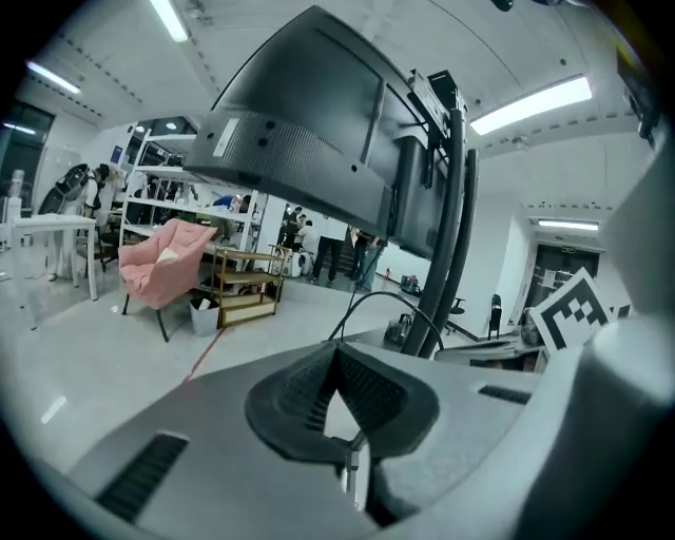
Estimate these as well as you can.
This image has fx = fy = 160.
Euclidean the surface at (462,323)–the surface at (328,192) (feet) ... 13
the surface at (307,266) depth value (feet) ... 10
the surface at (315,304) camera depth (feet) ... 8
